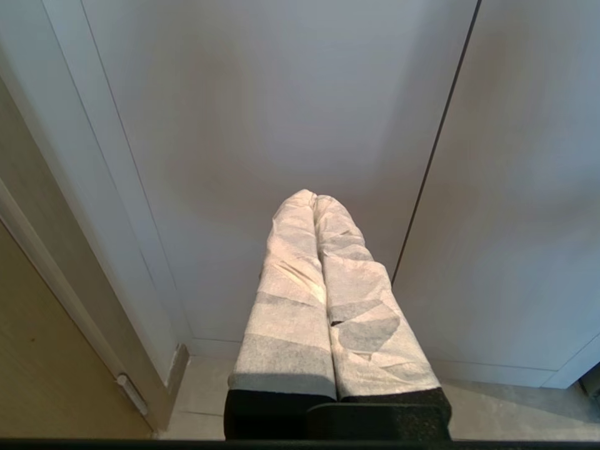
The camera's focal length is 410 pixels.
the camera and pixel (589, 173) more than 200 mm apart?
Yes
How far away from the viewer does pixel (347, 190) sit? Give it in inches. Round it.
24 in
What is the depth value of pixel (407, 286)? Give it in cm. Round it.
77 cm
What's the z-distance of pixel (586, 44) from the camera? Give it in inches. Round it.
17 in
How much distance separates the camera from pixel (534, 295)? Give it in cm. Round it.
80 cm
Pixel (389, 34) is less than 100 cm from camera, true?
Yes
